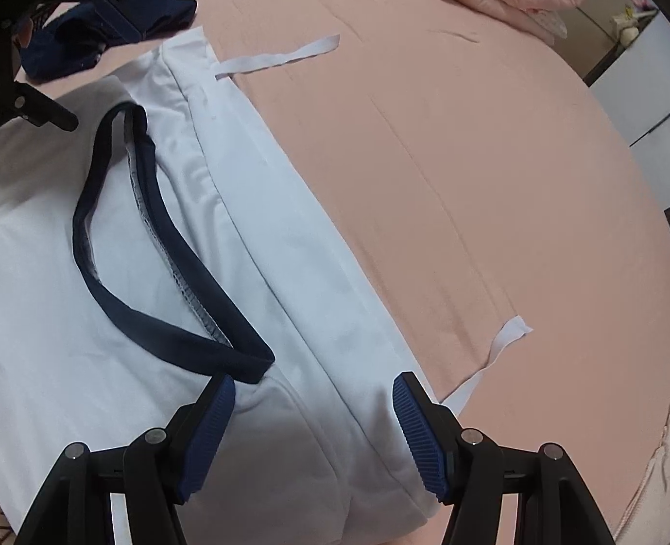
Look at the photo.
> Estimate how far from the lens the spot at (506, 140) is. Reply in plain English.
Looking through the camera, the spot at (506, 140) is about 24.5 cm away.
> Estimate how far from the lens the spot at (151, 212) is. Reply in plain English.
Looking through the camera, the spot at (151, 212) is about 13.4 cm away.
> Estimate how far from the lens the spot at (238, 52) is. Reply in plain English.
Looking through the camera, the spot at (238, 52) is about 20.9 cm away.
